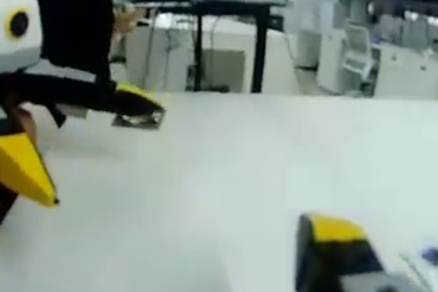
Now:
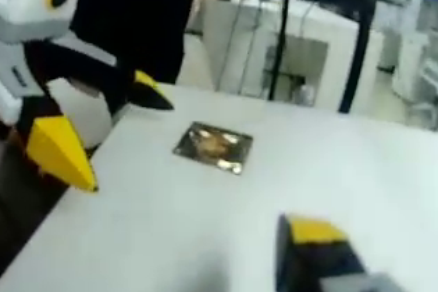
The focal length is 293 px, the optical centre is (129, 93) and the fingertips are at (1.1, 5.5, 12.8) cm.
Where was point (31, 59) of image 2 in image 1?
out of view
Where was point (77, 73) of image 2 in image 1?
[57, 97]
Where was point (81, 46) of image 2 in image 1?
[58, 71]
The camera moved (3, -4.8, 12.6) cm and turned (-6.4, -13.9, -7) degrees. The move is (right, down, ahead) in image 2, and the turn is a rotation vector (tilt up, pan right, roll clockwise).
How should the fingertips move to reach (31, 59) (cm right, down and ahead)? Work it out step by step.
In image 1: out of view, so can't triangulate
Estimated depth ≈ 23.4 cm
Right of the camera ≈ -8.2 cm
Down from the camera ≈ -2.9 cm
From the fingertips = (right, down, depth) − fingertips = (-8.2, -2.9, 23.4) − (1.1, 5.5, 12.8) = (-9.3, -8.4, 10.6) cm
Would the fingertips close on that exact spot? no
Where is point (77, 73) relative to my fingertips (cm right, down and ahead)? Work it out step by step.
In image 1: (57, 97)
Lens distortion: too large to triangulate
Estimated depth ≈ 25.9 cm
Right of the camera ≈ -4.7 cm
Down from the camera ≈ -1.9 cm
From the fingertips = (right, down, depth) − fingertips = (-4.7, -1.9, 25.9) − (1.1, 5.5, 12.8) = (-5.8, -7.4, 13.1) cm
Would the fingertips close on that exact spot? no
